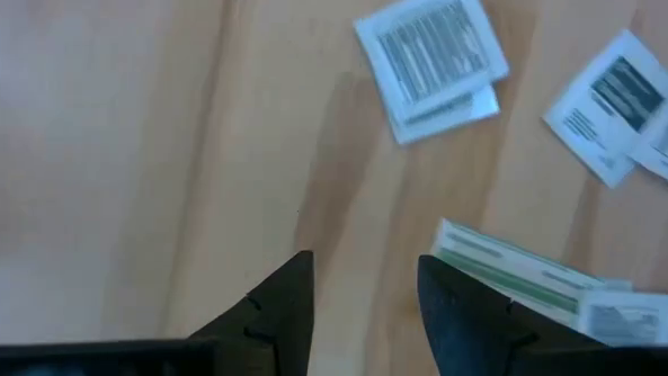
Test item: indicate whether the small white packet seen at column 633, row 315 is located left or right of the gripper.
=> Right
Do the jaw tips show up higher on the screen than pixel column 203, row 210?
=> No
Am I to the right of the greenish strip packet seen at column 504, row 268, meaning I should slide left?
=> No
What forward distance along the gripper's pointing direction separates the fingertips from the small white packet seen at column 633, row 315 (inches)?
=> 2 inches
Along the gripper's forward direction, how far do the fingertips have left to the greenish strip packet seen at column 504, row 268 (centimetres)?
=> 6 centimetres
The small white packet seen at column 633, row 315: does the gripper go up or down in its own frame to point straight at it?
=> Down
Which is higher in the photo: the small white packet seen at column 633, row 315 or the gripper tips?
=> The gripper tips
